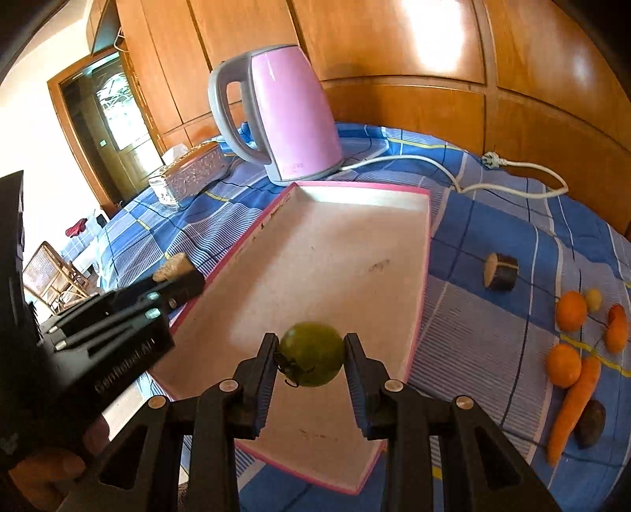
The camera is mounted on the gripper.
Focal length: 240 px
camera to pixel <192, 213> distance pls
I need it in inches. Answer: 16.5 inches
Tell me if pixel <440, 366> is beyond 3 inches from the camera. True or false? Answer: True
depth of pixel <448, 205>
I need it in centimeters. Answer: 25.6 centimeters
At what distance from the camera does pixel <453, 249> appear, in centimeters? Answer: 22.5 centimeters
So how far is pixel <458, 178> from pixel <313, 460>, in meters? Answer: 0.412 meters
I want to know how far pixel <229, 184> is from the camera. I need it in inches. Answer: 19.1 inches
